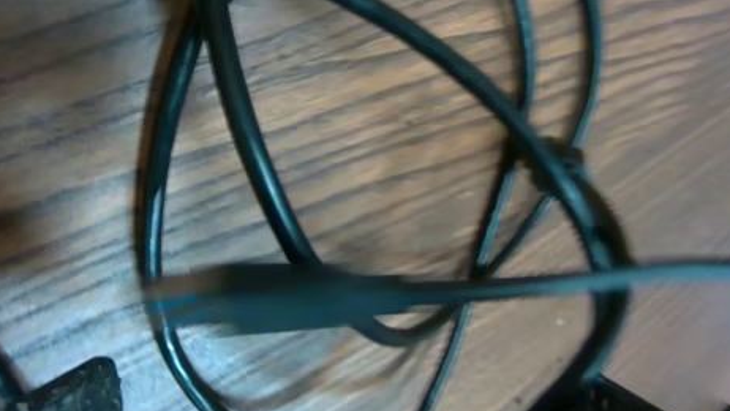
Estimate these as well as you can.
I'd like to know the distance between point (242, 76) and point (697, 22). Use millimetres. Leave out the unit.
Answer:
198
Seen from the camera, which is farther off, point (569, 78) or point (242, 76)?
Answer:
point (569, 78)
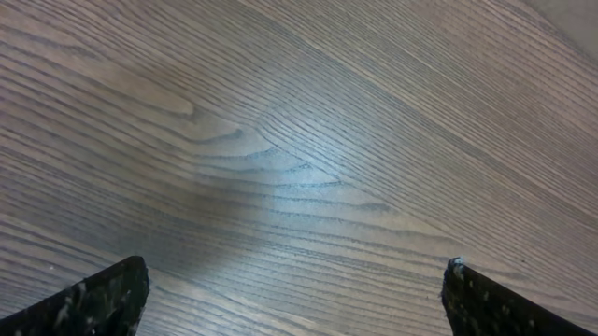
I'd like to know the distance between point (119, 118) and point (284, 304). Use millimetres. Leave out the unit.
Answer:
192
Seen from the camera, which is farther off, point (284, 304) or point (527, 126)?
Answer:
point (527, 126)
